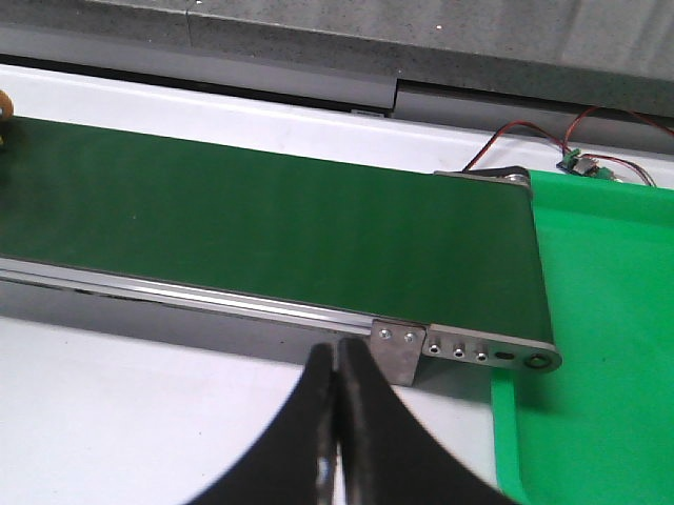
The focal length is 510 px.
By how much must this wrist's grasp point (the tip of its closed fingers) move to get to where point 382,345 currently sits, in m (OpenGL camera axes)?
(0.026, -0.035, -0.213)

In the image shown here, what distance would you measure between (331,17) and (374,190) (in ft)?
0.710

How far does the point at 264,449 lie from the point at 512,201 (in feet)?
1.160

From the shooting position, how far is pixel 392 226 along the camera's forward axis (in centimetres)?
37.1

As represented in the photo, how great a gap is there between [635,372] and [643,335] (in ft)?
0.120

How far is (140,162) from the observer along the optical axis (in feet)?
1.325

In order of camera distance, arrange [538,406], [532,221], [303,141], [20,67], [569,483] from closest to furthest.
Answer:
[569,483] < [538,406] < [532,221] < [303,141] < [20,67]

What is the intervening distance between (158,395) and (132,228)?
116 mm

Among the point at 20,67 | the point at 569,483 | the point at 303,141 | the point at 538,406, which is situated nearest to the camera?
the point at 569,483

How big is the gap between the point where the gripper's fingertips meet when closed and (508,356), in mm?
228

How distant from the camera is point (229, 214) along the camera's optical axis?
1.220ft

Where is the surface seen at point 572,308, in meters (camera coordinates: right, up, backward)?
(0.180, -0.052, -0.404)

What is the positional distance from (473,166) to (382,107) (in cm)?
11.7

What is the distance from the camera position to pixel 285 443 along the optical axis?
2.94 inches

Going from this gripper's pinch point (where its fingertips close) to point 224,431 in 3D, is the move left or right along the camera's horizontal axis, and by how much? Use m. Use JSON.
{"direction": "left", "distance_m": 0.077}

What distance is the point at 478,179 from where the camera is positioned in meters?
0.406

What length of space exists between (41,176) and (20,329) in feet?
0.377

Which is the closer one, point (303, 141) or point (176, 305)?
point (176, 305)

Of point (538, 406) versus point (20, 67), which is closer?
point (538, 406)

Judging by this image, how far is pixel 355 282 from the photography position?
1.108 feet

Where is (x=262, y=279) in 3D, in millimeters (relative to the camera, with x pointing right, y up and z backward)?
(-51, -25, -336)

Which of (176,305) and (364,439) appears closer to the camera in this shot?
(364,439)

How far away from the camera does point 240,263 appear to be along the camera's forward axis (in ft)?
1.128

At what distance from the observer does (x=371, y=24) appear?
1.651 ft

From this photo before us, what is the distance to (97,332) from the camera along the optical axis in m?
0.385

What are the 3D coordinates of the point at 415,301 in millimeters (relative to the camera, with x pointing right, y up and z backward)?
(47, -38, -329)

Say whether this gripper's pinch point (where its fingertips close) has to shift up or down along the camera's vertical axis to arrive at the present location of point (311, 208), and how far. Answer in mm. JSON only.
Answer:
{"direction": "up", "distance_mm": 56}
